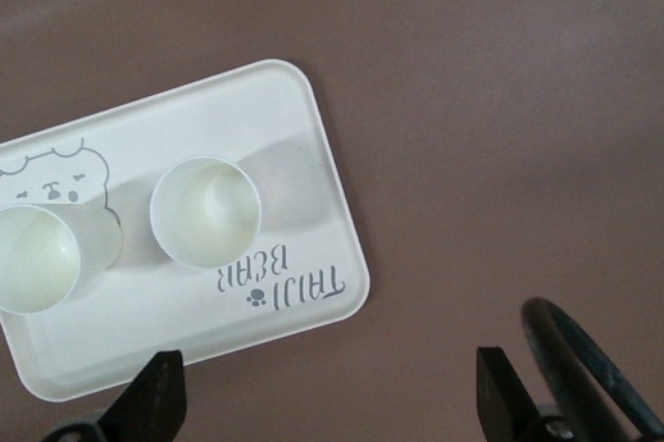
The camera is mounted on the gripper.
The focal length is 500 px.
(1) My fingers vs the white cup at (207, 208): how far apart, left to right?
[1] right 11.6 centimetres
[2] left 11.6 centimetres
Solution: [2]
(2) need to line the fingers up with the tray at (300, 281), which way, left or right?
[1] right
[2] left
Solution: [2]
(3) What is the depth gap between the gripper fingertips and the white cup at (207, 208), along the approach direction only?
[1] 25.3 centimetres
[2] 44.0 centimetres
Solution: [1]
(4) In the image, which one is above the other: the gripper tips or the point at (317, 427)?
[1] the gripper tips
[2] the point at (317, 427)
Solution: [1]
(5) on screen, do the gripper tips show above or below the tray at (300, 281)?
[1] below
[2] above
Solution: [1]
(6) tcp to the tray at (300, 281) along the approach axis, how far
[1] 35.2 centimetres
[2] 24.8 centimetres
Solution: [2]
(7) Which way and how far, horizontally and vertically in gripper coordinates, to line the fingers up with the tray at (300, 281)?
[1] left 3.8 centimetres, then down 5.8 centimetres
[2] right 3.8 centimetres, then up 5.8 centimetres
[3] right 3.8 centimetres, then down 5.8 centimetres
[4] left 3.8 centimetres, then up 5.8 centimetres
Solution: [1]
